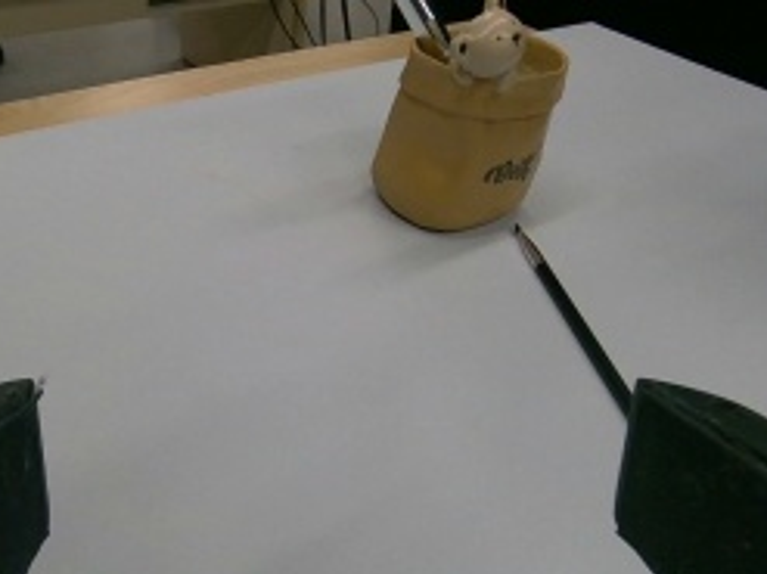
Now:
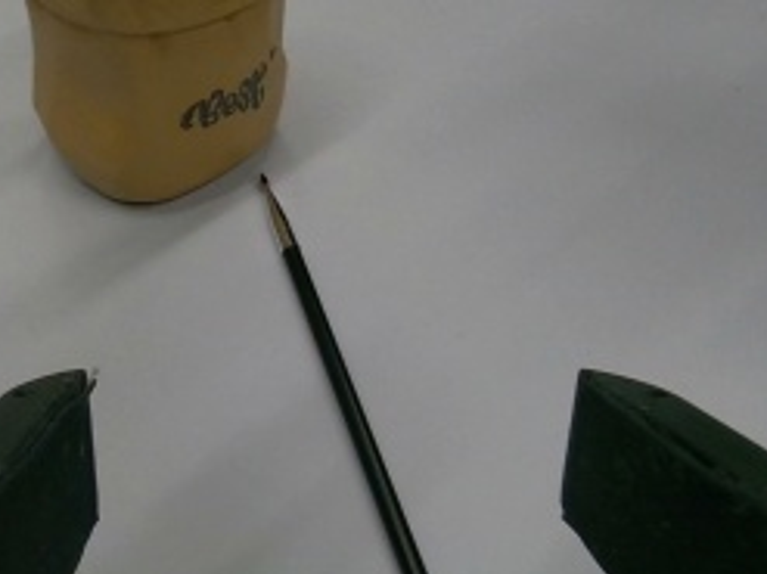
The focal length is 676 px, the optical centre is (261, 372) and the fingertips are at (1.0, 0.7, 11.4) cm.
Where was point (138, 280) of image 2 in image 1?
[439, 270]
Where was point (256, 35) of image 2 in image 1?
[535, 134]
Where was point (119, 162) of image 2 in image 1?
[434, 199]
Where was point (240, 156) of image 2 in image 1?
[501, 213]
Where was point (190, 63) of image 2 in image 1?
[501, 141]
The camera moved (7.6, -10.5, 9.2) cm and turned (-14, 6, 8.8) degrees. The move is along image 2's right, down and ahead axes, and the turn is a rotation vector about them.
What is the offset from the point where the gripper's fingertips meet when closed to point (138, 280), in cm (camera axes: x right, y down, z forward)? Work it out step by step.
In image 1: (439, 270)
Lens distortion: small
With the camera's turn undone = (439, 270) rotated by (14, -6, -8.8) degrees = (344, 73)
Disparity in y = 73 - 280 = -207 px
Pixels from centre = 73 - 372 = -299 px
Depth = (focal length × move down - pixels from centre × move ahead) / disparity = (676 × (-10.5) - (-299) × 9.2) / (-207) = (-7098 - (-2750.8)) / (-207) = -4347.2 / (-207) = 21.0 cm
Right of the camera = (x - centre x) × depth / focal length = (138 - 261) × 21.0 / 676 = -3.8 cm
Down from the camera = (y - centre y) × depth / focal length = (280 - 372) × 21.0 / 676 = -2.9 cm
Offset = (right, down, depth) - fingertips = (-3.8, -2.9, 21.0) - (1.0, 0.7, 11.4) = (-4.8, -3.6, 9.6) cm
Between the fingers? no
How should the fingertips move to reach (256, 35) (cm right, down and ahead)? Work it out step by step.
In image 1: (535, 134)
Lens distortion: small
With the camera's turn undone = (535, 134) rotated by (14, -6, -8.8) degrees = (430, -100)
Disparity in x = 430 - 256 = 174 px
Pixels from centre = 430 - 261 = 169 px
Depth = (focal length × move right - pixels from centre × move ahead) / disparity = (676 × 7.6 - 169 × 9.2) / 174 = (5137.6 - 1554.8) / 174 = 3582.8 / 174 = 20.6 cm
Right of the camera = (x - centre x) × depth / focal length = (256 - 261) × 20.6 / 676 = -0.2 cm
Down from the camera = (y - centre y) × depth / focal length = (35 - 372) × 20.6 / 676 = -10.3 cm
Offset = (right, down, depth) - fingertips = (-0.2, -10.3, 20.6) - (1.0, 0.7, 11.4) = (-1.2, -11.0, 9.2) cm
Between the fingers? no
